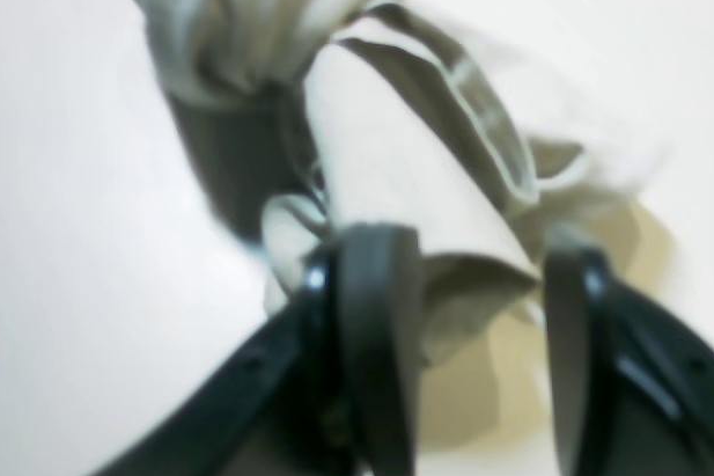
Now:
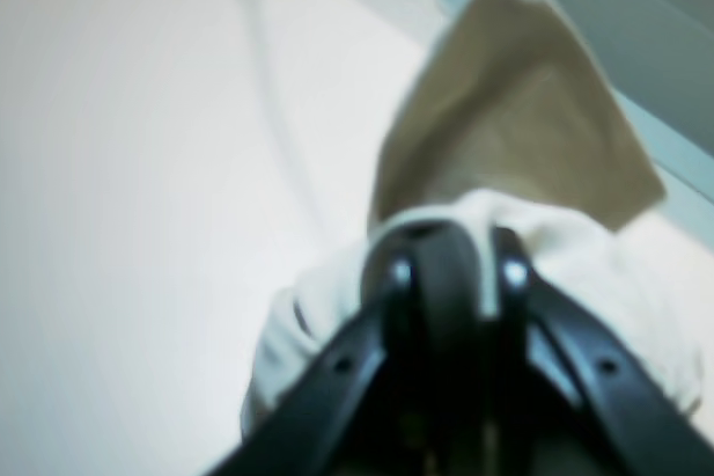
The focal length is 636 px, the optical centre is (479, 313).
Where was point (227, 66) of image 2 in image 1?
out of view
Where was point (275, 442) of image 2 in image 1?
on the gripper
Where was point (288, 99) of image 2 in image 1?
out of view
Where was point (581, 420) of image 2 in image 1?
on the gripper
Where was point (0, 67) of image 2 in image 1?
out of view
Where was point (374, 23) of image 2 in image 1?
out of view
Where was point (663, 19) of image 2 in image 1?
out of view
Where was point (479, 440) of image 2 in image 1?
on the gripper
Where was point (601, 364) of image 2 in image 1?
on the gripper
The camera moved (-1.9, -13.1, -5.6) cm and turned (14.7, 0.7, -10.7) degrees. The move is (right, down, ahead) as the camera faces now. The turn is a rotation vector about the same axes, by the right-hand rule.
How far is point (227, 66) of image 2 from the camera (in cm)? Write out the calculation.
Same point in image 1: out of view, so can't triangulate
Depth by eye ≈ 48.8 cm
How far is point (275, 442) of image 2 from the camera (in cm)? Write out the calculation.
Same point in image 1: it moves with the camera, so can't triangulate
Depth by eye ≈ 7.2 cm
